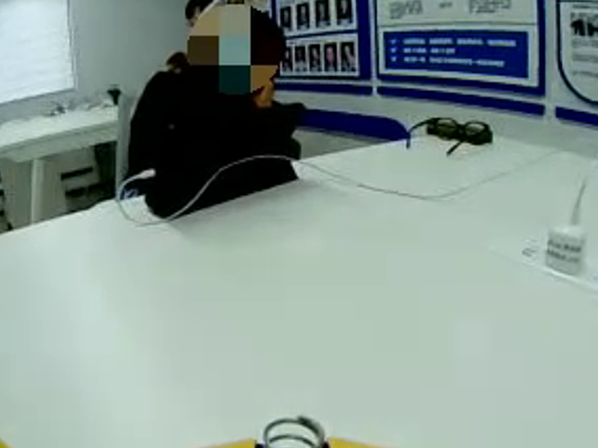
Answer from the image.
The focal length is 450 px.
Find the depth of the spot at column 81, row 11. I need it in millimeters. Reply in plain English.
The depth is 3680 millimeters.
Find the depth of the spot at column 142, row 34. I need it in millimeters. Reply in plain English.
The depth is 4098 millimeters.
Find the depth of the spot at column 359, row 240. I need it in millimeters. Reply in plain English.
The depth is 454 millimeters.
Find the depth of the spot at column 228, row 226. I need it in millimeters. Reply in plain English.
The depth is 513 millimeters.
